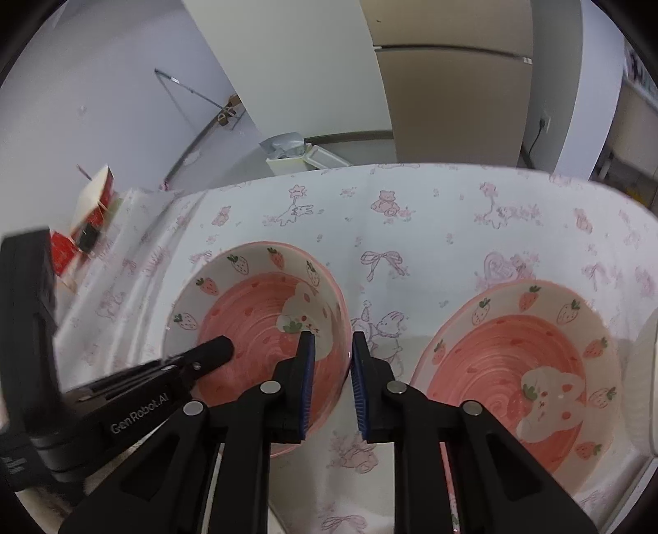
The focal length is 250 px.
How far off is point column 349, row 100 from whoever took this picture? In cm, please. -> around 118.4 centimeters
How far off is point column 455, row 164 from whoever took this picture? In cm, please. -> around 21.0 centimeters
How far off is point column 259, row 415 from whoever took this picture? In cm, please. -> around 6.3 centimeters
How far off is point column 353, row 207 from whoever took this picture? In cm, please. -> around 21.7 centimeters
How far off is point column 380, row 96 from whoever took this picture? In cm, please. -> around 111.6 centimeters
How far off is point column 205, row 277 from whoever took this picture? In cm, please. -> around 15.2 centimeters
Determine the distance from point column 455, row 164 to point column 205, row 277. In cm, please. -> around 24.0 centimeters
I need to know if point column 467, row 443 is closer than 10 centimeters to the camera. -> yep
